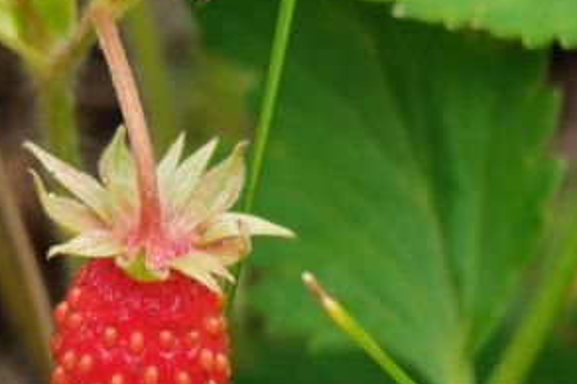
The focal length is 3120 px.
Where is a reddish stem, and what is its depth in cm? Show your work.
Pixel: (130, 123)
Edges: (105, 8), (158, 237)
Span in the image = √((158 - 105)² + (237 - 8)²) = 235 px
Real span ≈ 1.4 cm
Distance from the camera = focal length · real span / span in the image = 3120 · 1.4 / 235 = 18.6 cm
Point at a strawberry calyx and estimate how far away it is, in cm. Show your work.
Pixel: (160, 223)
Edges: (38, 193), (290, 233)
Span in the image = √((290 - 38)² + (233 - 193)²) = 255 px
Real span ≈ 1.5 cm
Distance from the camera = focal length · real span / span in the image = 3120 · 1.5 / 255 = 18.4 cm
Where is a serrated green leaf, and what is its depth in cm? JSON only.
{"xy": [392, 164], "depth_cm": 22.6}
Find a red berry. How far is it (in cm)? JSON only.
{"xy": [138, 361], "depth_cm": 18.2}
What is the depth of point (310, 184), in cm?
22.3
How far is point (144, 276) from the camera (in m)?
0.185
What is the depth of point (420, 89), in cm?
22.5
